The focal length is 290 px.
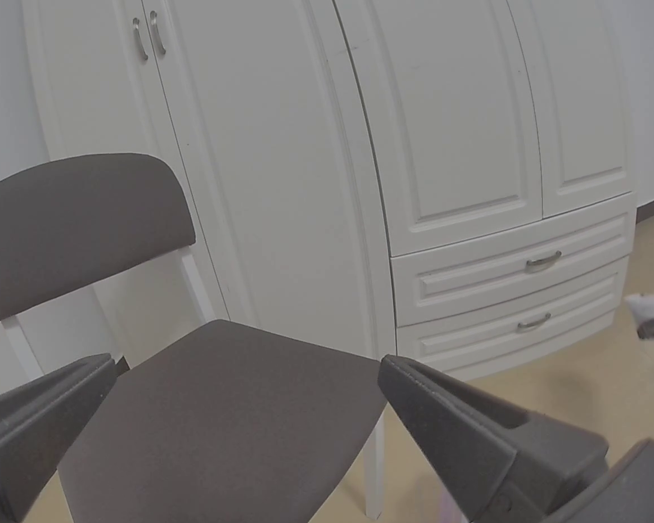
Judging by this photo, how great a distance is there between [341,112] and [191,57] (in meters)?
0.337

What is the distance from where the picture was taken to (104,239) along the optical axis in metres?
0.364

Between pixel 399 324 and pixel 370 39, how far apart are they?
637 mm

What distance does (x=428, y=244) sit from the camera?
0.659 m

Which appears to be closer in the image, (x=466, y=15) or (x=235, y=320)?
(x=466, y=15)

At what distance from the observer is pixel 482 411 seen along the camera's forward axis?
66 millimetres

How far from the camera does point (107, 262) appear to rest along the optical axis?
369 mm

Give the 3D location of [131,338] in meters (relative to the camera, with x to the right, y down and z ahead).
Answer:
(-0.546, 0.244, 0.712)

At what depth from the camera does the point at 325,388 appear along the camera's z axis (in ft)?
1.177

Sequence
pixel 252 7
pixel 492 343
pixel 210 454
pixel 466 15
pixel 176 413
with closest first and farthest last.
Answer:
pixel 210 454 → pixel 176 413 → pixel 252 7 → pixel 466 15 → pixel 492 343

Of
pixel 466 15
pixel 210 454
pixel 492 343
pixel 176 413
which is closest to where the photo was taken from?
pixel 210 454

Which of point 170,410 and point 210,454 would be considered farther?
point 170,410

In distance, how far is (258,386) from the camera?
371mm

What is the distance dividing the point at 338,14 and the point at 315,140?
26.5cm

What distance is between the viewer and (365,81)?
52.0 cm

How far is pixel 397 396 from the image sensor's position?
0.308 feet

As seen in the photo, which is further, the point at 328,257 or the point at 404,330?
the point at 404,330

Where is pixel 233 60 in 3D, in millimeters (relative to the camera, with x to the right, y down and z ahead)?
(-171, -406, 479)

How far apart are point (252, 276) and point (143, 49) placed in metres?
0.585

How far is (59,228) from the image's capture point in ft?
0.998

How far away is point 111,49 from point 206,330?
0.670 m

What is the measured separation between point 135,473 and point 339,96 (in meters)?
0.671

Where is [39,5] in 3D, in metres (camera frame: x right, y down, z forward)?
(-0.723, -0.682, 0.330)
